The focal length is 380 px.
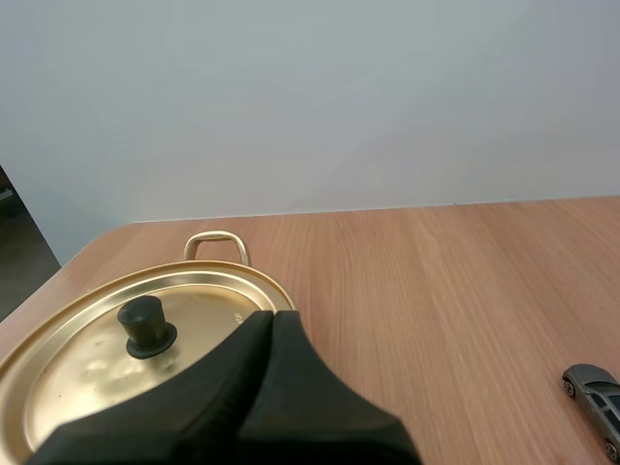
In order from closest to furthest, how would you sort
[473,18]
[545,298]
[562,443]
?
[562,443] < [545,298] < [473,18]

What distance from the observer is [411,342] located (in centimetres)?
29.6

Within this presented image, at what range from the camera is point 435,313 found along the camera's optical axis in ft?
1.06

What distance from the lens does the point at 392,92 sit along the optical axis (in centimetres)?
42.7

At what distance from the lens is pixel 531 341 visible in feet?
0.93

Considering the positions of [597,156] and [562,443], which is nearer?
[562,443]

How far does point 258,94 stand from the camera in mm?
438

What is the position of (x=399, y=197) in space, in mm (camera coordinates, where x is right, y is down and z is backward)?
(108, -45, -493)

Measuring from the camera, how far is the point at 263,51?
1.358 feet

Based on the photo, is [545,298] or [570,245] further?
[570,245]

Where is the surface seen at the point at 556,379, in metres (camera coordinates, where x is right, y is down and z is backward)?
(0.164, 0.101, -0.255)

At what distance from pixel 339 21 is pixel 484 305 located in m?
0.32

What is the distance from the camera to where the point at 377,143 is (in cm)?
45.9

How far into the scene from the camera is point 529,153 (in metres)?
0.45

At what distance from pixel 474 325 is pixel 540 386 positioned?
0.213 ft

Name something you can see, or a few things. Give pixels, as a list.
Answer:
- knob (145, 326)

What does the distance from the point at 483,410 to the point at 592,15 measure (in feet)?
1.30

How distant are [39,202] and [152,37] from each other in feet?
0.99
